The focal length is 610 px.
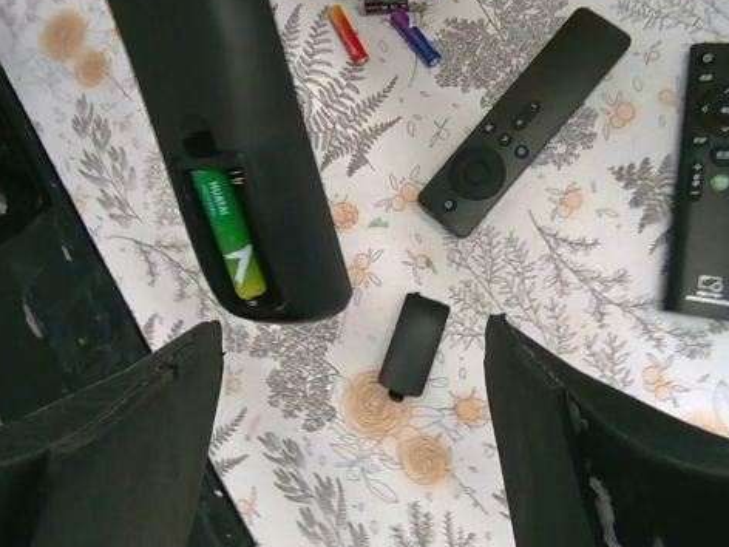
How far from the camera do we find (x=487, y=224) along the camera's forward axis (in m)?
0.36

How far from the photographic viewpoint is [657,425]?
0.276ft

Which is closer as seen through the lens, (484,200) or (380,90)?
(484,200)

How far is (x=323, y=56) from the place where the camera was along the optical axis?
1.297ft

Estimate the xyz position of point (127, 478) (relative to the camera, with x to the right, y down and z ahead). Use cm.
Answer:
(-3.5, 3.0, 8.9)

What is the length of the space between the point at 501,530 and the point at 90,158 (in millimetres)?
362

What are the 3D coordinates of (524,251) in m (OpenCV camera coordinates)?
(0.092, -0.013, 0.351)

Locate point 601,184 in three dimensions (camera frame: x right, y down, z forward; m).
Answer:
(0.135, -0.051, 0.345)

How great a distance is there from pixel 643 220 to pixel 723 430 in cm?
11.8

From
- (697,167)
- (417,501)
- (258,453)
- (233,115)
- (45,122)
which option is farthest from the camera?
(45,122)

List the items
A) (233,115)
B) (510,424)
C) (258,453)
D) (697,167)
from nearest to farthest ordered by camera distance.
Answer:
(510,424) < (233,115) < (697,167) < (258,453)

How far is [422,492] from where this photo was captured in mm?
348

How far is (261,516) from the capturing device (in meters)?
0.37

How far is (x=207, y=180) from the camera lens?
168 mm

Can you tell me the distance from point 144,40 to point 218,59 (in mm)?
24

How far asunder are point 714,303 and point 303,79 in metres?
0.28

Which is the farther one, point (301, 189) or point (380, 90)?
point (380, 90)

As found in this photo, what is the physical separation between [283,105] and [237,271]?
52mm

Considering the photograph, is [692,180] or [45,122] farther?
[45,122]

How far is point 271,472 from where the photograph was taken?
0.37 metres

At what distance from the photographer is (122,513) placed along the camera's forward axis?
87mm

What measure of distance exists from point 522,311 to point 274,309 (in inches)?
7.87

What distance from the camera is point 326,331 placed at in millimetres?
372
